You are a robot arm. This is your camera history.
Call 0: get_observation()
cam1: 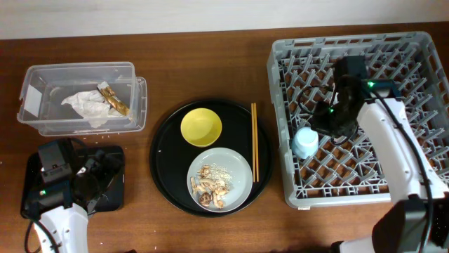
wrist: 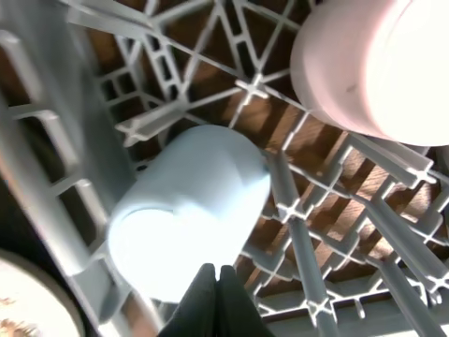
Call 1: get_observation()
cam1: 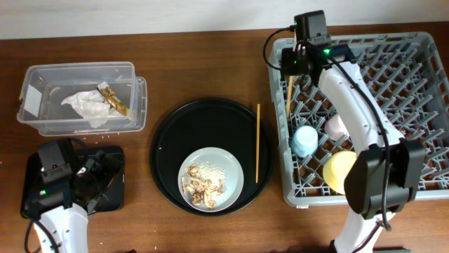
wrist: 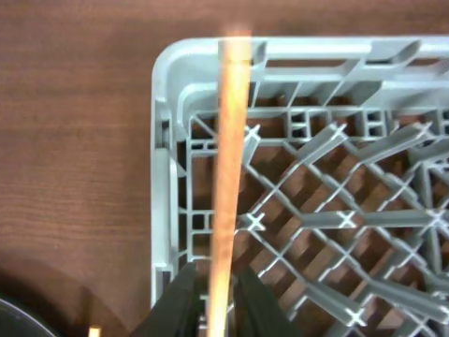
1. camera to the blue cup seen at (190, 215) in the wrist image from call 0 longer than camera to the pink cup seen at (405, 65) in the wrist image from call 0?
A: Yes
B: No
A
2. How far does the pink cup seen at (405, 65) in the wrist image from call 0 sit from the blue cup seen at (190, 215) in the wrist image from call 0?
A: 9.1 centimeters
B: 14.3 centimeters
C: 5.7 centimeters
A
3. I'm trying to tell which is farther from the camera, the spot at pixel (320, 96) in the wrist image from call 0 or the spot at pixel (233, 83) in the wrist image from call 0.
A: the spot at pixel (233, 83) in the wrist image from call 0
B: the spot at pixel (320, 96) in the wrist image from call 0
A
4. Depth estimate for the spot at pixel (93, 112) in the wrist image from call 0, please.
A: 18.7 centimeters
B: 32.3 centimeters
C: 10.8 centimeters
A
